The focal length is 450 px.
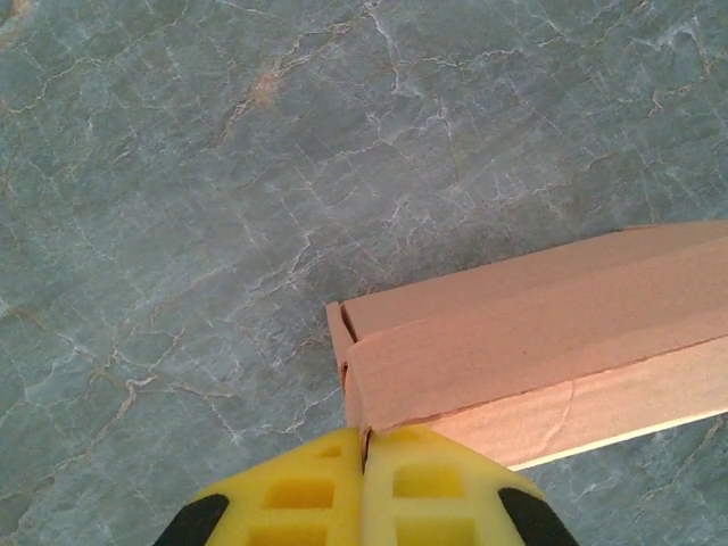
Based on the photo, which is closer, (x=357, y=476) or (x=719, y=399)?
(x=357, y=476)

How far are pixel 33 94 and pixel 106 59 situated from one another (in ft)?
0.118

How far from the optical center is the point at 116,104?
20.3cm

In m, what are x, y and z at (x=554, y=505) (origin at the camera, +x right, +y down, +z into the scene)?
(0.097, 0.115, 0.220)

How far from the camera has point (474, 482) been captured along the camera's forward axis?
6.4 centimetres

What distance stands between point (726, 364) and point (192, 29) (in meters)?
0.234

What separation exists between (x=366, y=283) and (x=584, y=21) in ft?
0.554

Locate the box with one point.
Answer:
[535,341]

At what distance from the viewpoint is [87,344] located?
20.3 cm

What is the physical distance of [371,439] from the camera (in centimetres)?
7.8

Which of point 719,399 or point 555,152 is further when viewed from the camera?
point 555,152

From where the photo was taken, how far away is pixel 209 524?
0.058m

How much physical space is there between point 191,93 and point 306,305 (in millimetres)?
111

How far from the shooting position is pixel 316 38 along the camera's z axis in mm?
209

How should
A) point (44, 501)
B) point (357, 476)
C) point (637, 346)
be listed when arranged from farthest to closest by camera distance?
point (44, 501) > point (637, 346) > point (357, 476)

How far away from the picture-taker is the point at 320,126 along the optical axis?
210 mm

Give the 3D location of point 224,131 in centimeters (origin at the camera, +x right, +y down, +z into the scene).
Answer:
(-6.2, -6.6, 20.7)

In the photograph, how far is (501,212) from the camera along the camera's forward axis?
217 mm
